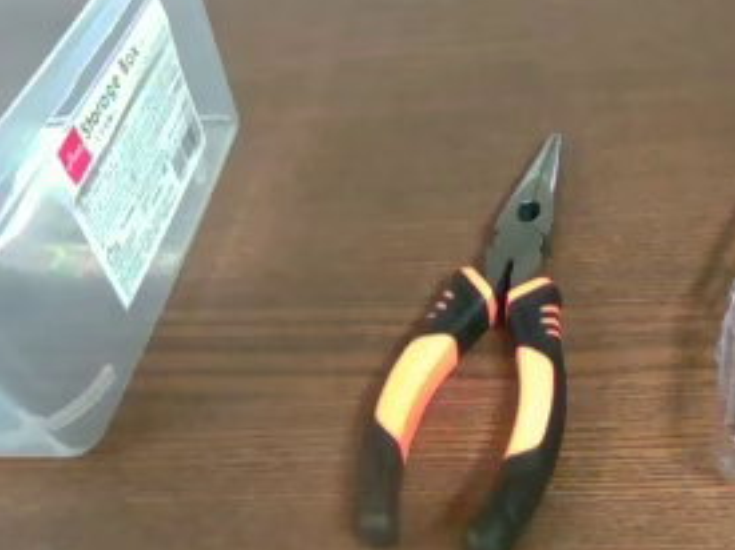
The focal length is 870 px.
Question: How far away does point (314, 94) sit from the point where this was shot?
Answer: About 384 millimeters.

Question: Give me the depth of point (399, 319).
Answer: About 288 millimeters.

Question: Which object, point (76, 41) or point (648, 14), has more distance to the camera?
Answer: Point (648, 14).

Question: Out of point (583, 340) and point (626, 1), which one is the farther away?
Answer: Point (626, 1).

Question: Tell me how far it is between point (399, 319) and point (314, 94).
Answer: About 137 millimeters.

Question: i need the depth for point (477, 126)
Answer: About 348 millimeters.

